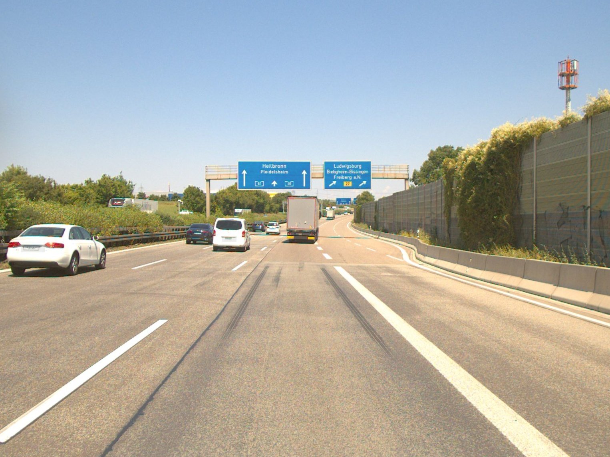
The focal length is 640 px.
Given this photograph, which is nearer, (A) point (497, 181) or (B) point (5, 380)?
(B) point (5, 380)

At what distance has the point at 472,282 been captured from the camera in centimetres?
1947

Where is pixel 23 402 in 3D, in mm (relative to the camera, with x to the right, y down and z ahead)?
(-2463, 1456, 5683)

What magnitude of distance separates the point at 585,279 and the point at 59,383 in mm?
11551

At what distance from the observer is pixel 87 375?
6.60 meters

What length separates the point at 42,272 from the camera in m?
16.8

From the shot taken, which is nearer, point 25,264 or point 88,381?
point 88,381

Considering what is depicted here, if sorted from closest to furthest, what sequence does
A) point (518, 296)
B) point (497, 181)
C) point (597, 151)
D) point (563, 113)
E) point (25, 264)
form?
point (518, 296)
point (25, 264)
point (597, 151)
point (563, 113)
point (497, 181)

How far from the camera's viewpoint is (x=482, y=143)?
26.6m

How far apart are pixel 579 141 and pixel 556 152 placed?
1644 mm

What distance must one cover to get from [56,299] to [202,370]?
761 centimetres

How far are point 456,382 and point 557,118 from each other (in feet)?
50.5

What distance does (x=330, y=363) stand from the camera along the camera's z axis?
7359 millimetres

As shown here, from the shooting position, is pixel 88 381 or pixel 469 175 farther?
pixel 469 175

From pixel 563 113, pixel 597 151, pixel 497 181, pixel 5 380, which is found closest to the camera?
pixel 5 380

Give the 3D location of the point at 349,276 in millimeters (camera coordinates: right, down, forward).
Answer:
(1431, 1472, 20646)

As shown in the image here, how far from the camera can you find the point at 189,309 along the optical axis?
11935 millimetres

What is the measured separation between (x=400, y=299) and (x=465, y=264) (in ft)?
33.0

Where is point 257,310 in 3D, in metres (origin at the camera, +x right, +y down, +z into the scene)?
(-0.89, 1.46, 12.04)

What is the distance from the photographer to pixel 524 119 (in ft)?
75.4

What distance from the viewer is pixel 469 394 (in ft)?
19.8

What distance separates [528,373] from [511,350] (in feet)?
4.81

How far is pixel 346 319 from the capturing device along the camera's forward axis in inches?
434
